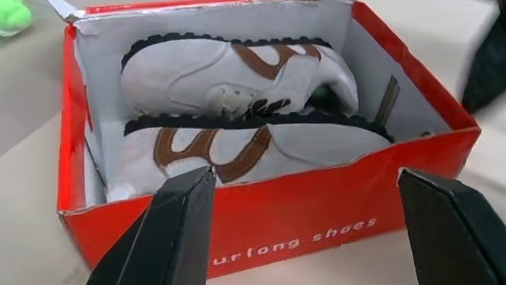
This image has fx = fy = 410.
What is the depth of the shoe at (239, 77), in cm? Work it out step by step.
True size ≈ 15.2 cm
Edge pixels: (122, 73), (354, 81)
Apparent size = √((354 - 122)² + (81 - 73)²) = 232 px
Depth = focal length × true size / apparent size = 410 × 15.2 / 232 = 26.9 cm
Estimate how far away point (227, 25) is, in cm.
27.4
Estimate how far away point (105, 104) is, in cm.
28.1
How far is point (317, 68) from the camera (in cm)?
27.7
